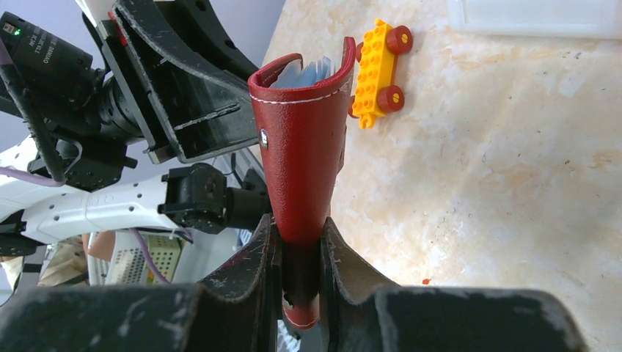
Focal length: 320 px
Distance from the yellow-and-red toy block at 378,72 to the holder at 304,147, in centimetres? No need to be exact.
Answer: 27
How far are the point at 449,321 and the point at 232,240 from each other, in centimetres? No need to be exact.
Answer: 60
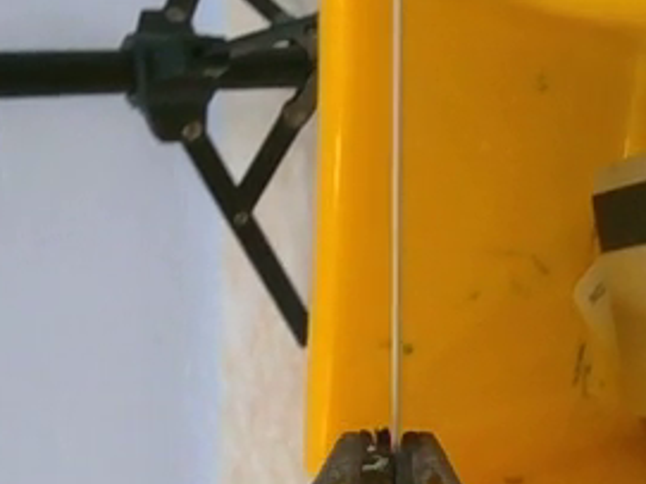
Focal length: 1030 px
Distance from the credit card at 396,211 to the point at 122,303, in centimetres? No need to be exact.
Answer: 31
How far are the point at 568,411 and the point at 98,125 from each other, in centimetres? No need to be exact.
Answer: 29
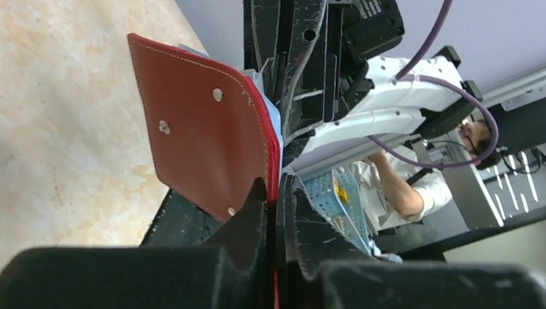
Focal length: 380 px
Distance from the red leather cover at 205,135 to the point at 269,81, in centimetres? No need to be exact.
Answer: 8
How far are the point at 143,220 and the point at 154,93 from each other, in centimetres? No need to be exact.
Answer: 25
